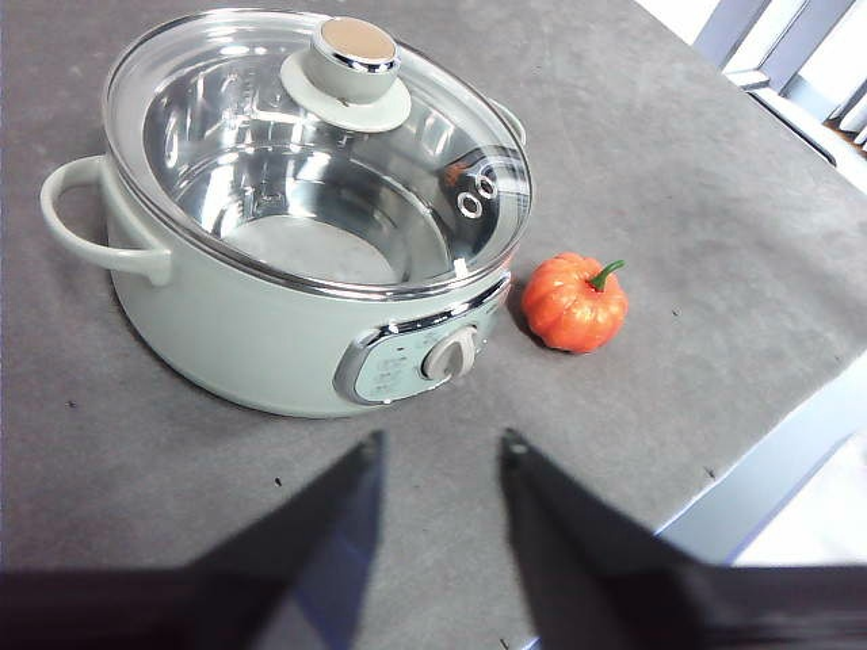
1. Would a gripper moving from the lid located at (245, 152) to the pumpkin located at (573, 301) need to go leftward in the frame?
no
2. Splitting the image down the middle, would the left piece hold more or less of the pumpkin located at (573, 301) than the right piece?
less
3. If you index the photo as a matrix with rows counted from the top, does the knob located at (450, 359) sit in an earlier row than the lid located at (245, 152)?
no
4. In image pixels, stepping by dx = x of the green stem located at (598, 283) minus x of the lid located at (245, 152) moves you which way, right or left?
right
